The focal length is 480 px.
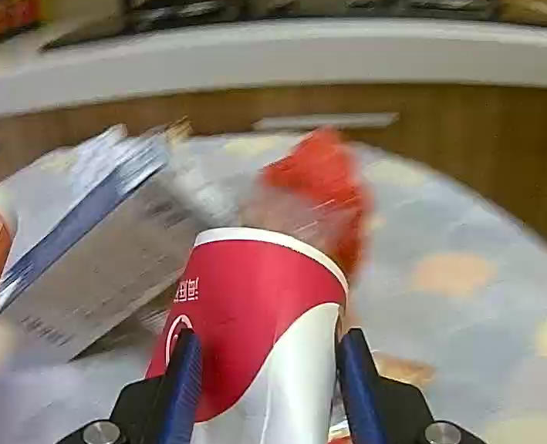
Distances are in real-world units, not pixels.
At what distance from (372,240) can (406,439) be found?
262 millimetres

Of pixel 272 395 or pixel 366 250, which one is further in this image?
pixel 366 250

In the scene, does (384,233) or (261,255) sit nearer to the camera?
(261,255)

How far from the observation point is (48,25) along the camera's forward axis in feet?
2.95

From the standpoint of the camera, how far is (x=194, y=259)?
0.433 ft

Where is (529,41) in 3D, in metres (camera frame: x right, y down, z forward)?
(0.271, -0.193, 0.425)

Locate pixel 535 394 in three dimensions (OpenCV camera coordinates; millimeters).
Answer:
(140, 91, 214)

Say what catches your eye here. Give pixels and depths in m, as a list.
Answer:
- red wrapper [322,186]: 0.256 m
- red cup [257,348]: 0.110 m
- tabletop [469,286]: 0.287 m
- blue box [114,247]: 0.214 m

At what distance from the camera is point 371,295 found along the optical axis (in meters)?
0.29

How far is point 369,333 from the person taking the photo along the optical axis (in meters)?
0.26

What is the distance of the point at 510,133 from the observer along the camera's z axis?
1.612ft

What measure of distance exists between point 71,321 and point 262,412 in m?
0.17

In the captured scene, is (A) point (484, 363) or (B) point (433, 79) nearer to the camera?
(A) point (484, 363)

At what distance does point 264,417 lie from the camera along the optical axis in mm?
104

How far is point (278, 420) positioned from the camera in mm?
104

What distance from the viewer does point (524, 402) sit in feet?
0.69

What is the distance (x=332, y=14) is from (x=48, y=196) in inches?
14.24
